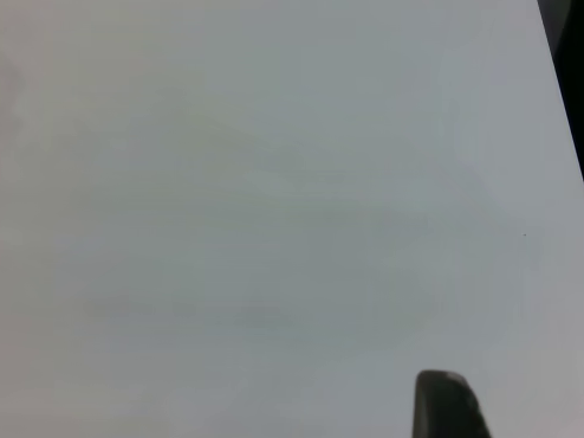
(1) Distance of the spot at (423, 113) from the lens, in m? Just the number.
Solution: 0.598
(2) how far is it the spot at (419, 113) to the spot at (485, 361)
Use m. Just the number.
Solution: 0.214
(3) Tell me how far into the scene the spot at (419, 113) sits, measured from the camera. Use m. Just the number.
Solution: 0.598
